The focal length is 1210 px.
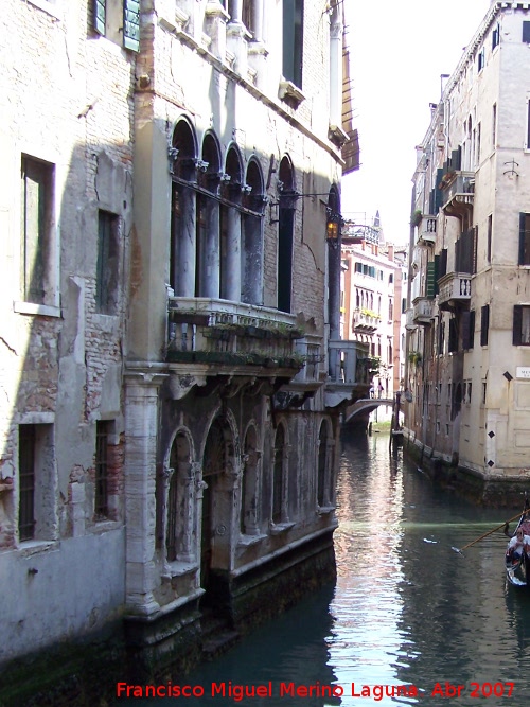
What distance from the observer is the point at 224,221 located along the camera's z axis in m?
14.5

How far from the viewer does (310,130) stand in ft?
57.6

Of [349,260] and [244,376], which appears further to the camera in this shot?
[349,260]

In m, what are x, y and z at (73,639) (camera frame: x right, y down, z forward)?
(-1.68, 2.51, 10.62)

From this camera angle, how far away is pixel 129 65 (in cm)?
1169

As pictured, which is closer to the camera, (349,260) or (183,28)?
(183,28)

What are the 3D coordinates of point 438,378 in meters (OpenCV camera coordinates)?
(5.98, 0.88, 41.72)

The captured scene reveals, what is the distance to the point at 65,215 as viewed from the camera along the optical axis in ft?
34.5

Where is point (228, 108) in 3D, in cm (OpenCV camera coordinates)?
(-42, -284, 1404)

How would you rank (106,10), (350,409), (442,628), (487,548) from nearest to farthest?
(106,10), (442,628), (487,548), (350,409)

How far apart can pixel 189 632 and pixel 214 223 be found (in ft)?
15.0

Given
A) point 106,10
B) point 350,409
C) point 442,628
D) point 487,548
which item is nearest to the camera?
point 106,10

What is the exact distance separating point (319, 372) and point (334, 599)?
3.34 metres

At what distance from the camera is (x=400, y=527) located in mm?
26516

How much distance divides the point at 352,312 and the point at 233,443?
5603 centimetres

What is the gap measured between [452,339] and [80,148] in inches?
1076

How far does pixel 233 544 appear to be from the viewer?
46.7 ft

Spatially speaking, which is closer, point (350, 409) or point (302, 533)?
point (302, 533)

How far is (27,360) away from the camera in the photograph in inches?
387

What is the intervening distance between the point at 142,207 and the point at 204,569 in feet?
14.9

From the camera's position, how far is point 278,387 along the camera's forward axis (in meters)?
15.1

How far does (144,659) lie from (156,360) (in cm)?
287

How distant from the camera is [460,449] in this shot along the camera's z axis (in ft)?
115
